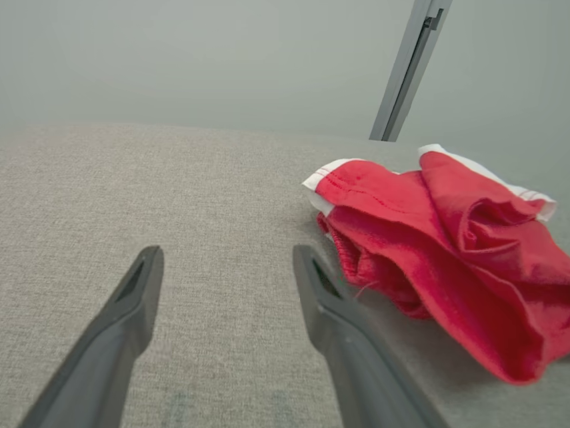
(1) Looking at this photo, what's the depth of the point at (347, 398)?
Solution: The depth is 6.8 centimeters.
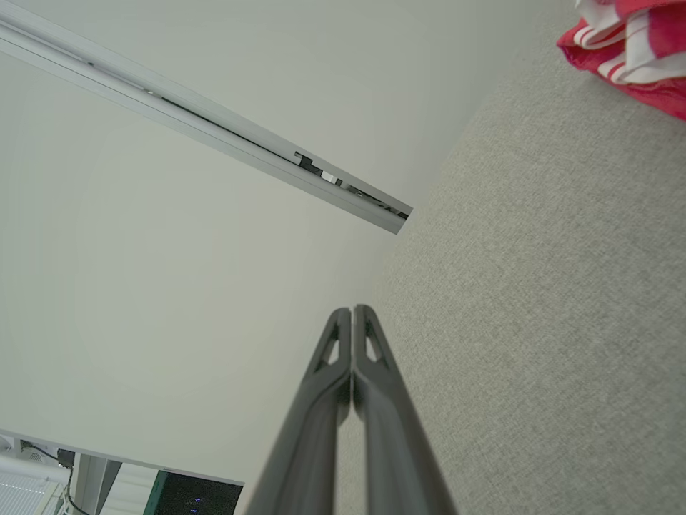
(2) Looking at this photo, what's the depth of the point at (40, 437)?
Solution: The depth is 91.5 centimeters.
